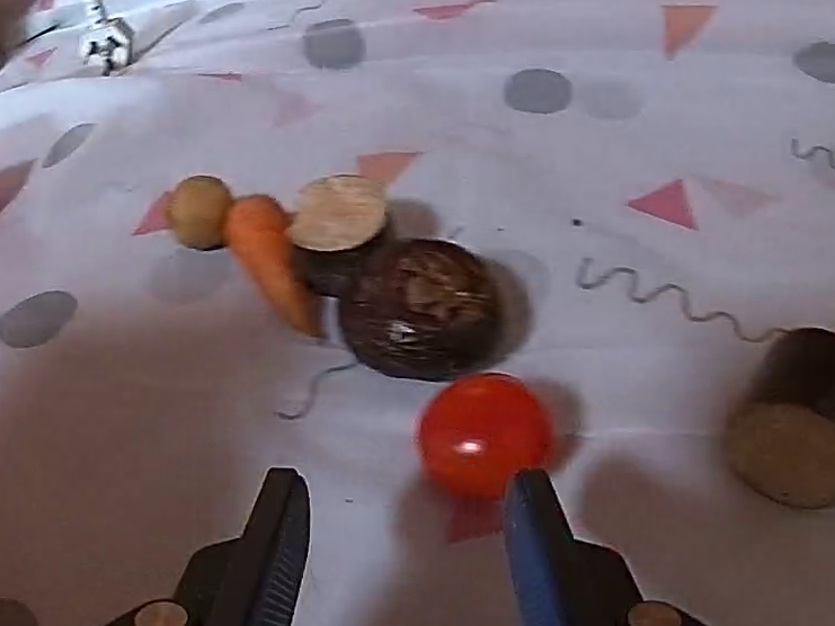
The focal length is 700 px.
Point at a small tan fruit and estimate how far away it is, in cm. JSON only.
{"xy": [202, 212], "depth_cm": 22.1}
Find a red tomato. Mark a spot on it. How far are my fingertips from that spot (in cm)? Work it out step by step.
Where the fingertips would meet: at (409, 492), depth: about 12.9 cm
Red tomato: at (486, 435), depth: about 14.7 cm
Ahead = object depth - fingertip depth = 14.7 - 12.9 = 1.8 cm
Right of the fingertips: about 1.7 cm
Down from the fingertips: about -0.8 cm
Straight-line distance = sqrt(ahead^2 + right^2 + down^2) = sqrt(1.8^2 + 1.7^2 + (-0.8)^2) = 2.6 cm
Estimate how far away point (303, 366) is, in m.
0.19
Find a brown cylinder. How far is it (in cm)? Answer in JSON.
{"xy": [810, 418], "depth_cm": 12.4}
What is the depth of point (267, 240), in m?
0.21
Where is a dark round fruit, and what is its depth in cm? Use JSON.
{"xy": [424, 307], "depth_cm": 17.5}
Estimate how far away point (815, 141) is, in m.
0.24
